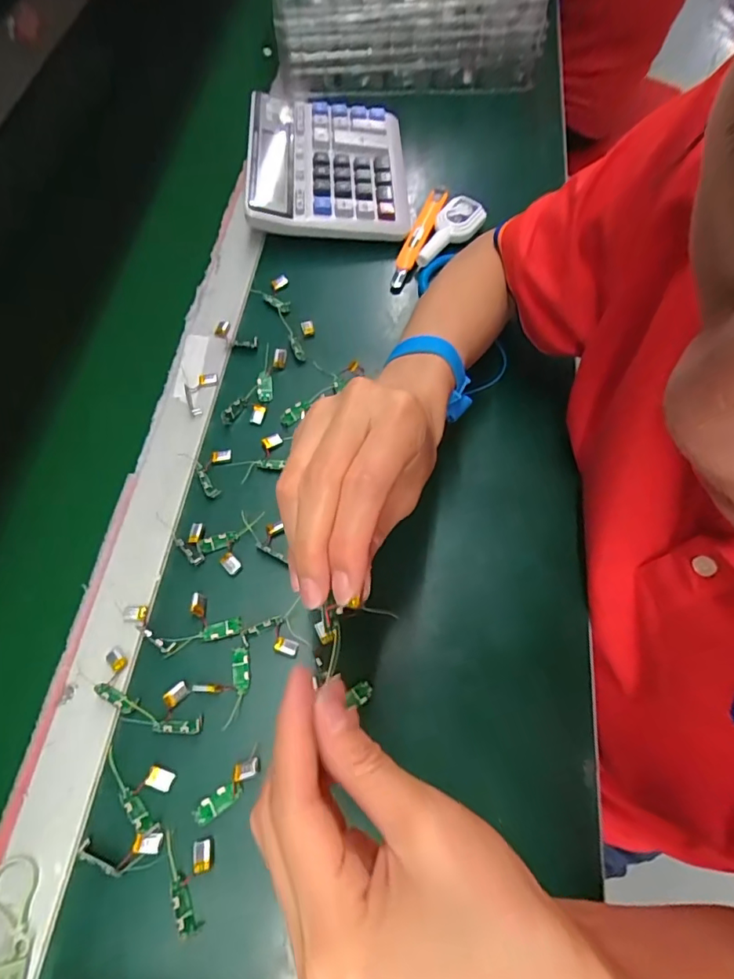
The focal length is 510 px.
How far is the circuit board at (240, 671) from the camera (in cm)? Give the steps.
Edges: (239, 646), (242, 695)
Actual size ~ 3.2 cm
Size in the image = sqrt((242 - 239)**2 + (695 - 646)**2) = 49 px
Distance = focal length * actual size / size in the image = 510 * 3.2 / 49 = 33.3 cm
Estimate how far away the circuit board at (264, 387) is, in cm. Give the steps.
Edges: (264, 371), (264, 404)
Actual size ~ 2.8 cm
Size in the image = 404 - 371 = 33 px
Distance = focal length * actual size / size in the image = 510 * 2.8 / 33 = 43.3 cm
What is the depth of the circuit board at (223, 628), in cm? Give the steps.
Edges: (199, 637), (242, 624)
Actual size ~ 3.0 cm
Size in the image = sqrt((242 - 199)**2 + (637 - 624)**2) = 45 px
Distance = focal length * actual size / size in the image = 510 * 3.0 / 45 = 34.0 cm
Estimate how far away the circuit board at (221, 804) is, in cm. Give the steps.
Edges: (194, 819), (241, 786)
Actual size ~ 3.4 cm
Size in the image = sqrt((241 - 194)**2 + (819 - 786)**2) = 57 px
Distance = focal length * actual size / size in the image = 510 * 3.4 / 57 = 30.4 cm
